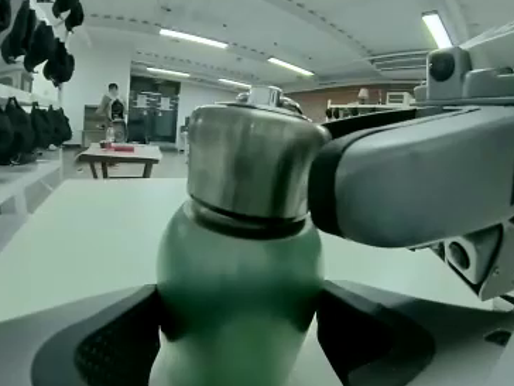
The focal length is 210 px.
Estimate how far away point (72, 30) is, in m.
1.119
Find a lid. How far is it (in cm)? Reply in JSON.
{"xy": [254, 150], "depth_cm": 7.0}
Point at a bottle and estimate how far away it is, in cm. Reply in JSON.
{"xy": [239, 267], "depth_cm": 7.6}
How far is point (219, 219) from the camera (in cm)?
8.0
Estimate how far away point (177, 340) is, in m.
0.092
